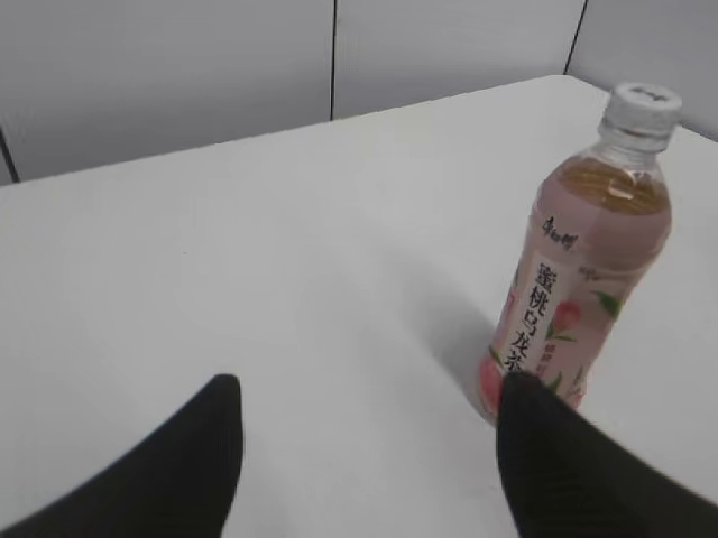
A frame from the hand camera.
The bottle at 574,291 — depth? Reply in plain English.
It's about 27.4cm away.
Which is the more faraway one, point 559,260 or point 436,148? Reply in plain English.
That would be point 436,148.
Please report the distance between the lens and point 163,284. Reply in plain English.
40.6cm or so.
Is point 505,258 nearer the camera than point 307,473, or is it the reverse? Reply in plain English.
Going with point 307,473.
